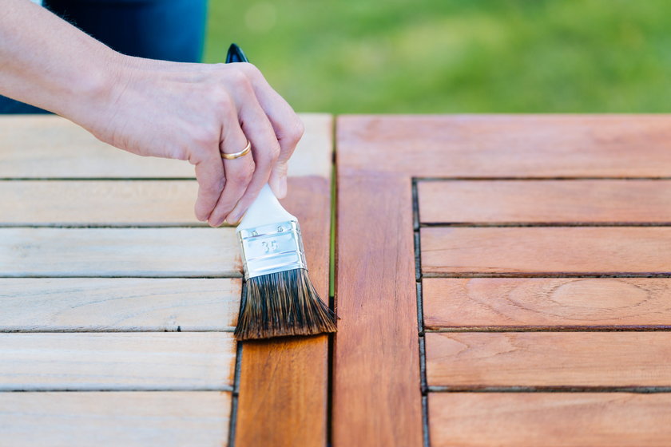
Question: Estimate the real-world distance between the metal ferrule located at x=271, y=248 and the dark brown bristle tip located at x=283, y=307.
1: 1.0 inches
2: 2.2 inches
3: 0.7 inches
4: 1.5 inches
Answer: 4

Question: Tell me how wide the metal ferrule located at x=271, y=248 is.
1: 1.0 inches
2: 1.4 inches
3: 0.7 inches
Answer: 2

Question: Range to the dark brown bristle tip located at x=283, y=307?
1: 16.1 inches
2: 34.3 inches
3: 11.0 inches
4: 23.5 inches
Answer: 4

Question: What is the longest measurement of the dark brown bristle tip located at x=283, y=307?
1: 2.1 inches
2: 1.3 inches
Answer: 1

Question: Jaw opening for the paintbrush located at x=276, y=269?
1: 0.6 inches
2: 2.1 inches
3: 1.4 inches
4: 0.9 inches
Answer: 3

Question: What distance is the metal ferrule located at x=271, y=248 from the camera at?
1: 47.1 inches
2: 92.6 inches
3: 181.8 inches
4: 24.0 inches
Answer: 4

